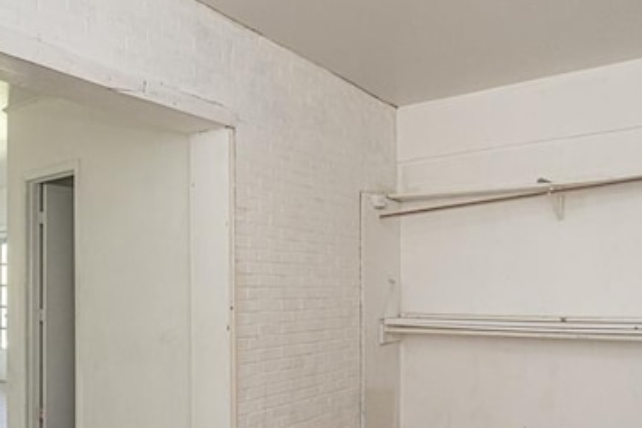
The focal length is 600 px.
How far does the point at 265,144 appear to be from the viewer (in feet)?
11.9

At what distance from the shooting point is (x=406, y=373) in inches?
192

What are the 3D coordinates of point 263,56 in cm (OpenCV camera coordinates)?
(-36, -94, 370)

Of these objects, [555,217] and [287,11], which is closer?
[287,11]

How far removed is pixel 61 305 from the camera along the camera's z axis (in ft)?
15.2

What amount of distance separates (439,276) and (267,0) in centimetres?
258

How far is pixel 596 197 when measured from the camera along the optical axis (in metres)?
4.32

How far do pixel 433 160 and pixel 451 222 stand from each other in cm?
52

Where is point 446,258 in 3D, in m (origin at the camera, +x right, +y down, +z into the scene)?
(0.97, 0.37, 4.85)

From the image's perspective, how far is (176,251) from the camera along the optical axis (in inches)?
143

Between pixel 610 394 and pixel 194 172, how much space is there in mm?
3101

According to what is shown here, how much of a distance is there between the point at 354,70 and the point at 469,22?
36.0 inches

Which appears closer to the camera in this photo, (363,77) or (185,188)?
(185,188)

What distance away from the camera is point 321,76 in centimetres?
422

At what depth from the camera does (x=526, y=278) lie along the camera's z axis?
450 centimetres

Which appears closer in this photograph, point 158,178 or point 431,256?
point 158,178

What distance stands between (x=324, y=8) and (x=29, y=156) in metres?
2.70

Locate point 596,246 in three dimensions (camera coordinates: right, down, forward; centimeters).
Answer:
(184, 24, 429)

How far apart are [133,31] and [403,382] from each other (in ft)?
11.2

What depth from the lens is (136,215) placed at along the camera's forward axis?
3872 millimetres

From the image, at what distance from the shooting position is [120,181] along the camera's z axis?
13.1 feet
